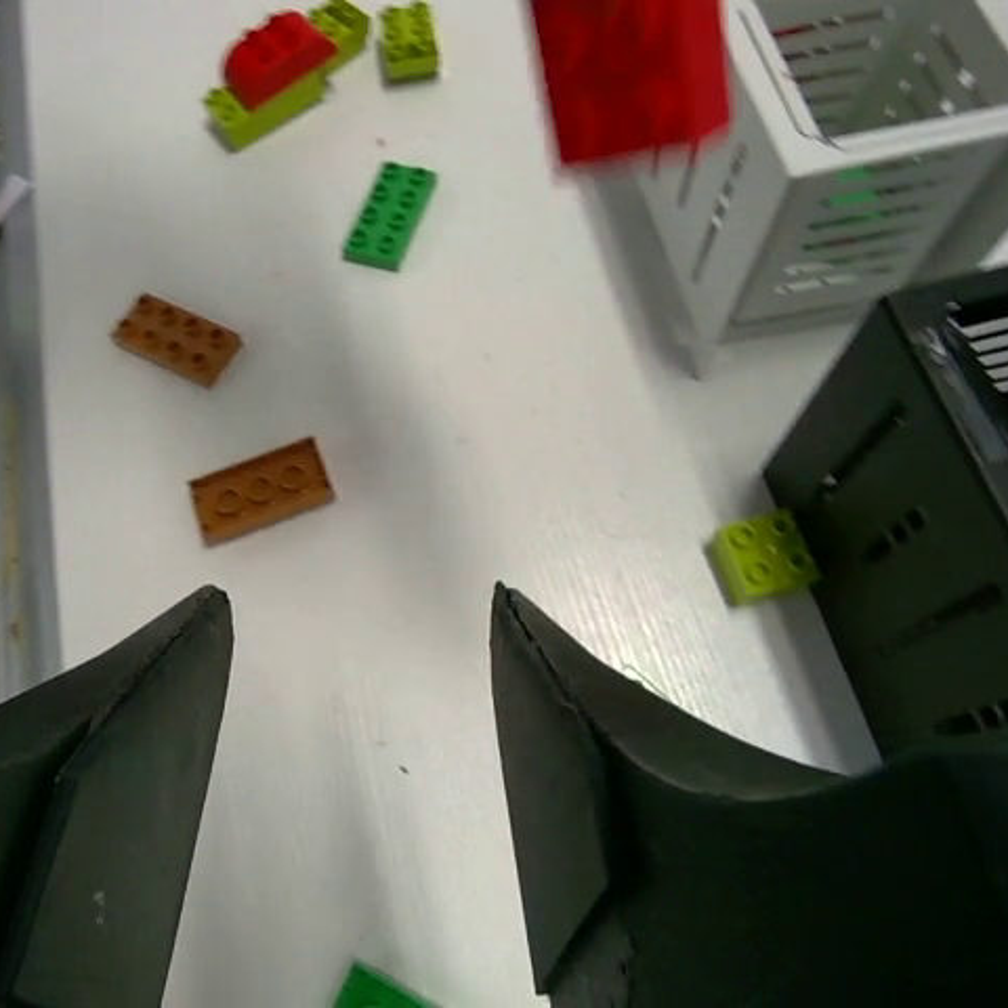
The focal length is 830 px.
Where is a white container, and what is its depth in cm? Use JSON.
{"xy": [866, 148], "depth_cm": 27.2}
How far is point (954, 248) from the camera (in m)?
0.341
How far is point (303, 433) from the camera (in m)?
0.404
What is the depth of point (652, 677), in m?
0.342
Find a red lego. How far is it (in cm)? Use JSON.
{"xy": [628, 74], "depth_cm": 15.5}
